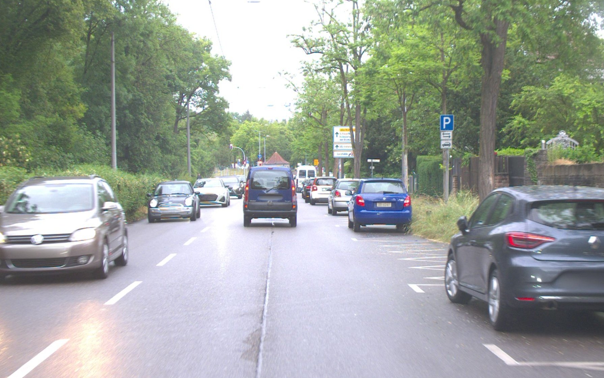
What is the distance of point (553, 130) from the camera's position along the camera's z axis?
41704mm

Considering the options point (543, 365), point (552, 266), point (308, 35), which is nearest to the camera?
point (543, 365)

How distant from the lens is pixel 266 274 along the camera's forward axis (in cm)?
1795

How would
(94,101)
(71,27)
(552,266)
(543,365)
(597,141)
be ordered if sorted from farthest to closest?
(94,101) > (71,27) > (597,141) > (552,266) > (543,365)

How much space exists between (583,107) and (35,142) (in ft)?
86.3

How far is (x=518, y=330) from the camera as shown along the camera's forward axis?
11.4 meters

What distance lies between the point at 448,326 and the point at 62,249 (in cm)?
714

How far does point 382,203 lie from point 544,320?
2035 cm

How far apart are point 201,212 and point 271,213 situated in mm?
7457

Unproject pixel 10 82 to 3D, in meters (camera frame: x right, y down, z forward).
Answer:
(-12.85, -4.66, 50.97)

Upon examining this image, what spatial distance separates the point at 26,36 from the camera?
169 ft

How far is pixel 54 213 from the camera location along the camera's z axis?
59.0ft

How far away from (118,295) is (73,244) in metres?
2.68

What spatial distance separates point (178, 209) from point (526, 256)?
30099mm

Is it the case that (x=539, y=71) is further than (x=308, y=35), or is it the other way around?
(x=308, y=35)

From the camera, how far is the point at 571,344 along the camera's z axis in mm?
10708

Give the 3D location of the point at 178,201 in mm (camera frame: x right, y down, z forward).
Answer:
(-4362, 440, 40809)

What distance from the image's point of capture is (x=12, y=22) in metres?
51.5

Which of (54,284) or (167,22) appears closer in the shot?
(54,284)

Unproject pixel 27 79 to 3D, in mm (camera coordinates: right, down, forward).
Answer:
(-12312, -4884, 51756)

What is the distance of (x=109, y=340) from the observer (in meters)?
10.8

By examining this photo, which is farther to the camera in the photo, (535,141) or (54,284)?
(535,141)

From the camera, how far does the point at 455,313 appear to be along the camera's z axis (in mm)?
13142
